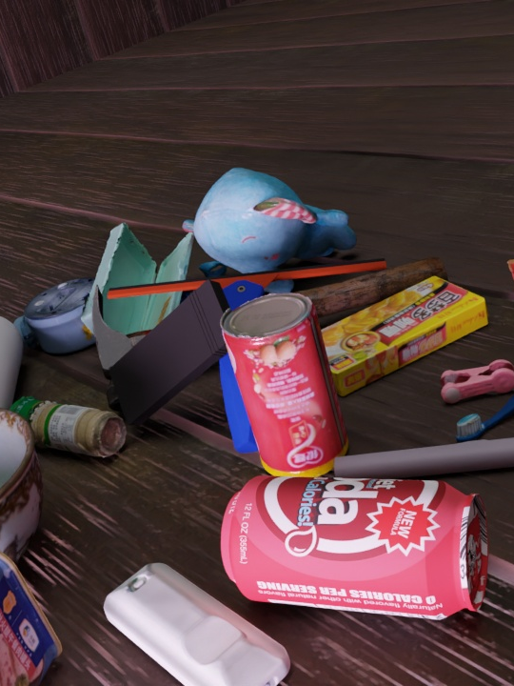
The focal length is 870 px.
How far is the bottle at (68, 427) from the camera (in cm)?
74.2
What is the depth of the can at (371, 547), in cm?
50.3
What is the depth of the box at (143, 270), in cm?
90.2
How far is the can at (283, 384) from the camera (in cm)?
62.3
